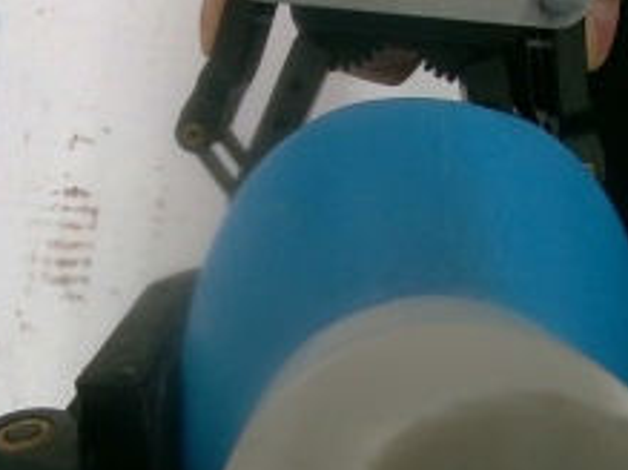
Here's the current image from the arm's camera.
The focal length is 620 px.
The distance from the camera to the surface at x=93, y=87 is 0.401 metres.
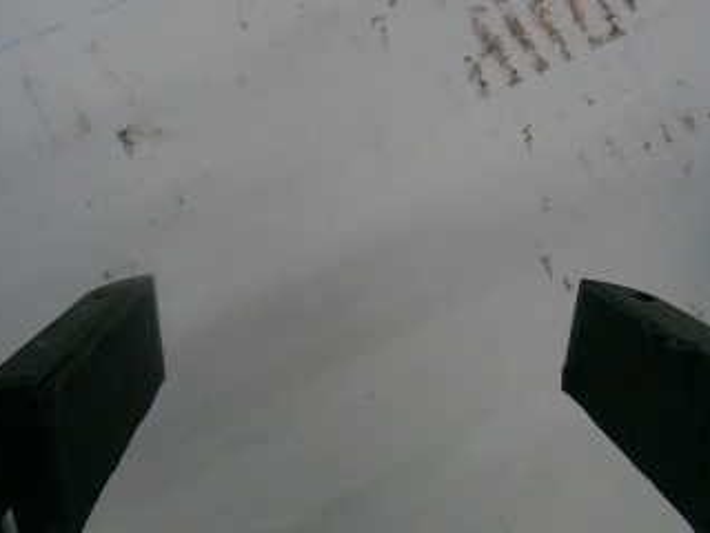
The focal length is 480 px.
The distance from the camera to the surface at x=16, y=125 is 0.138 metres.
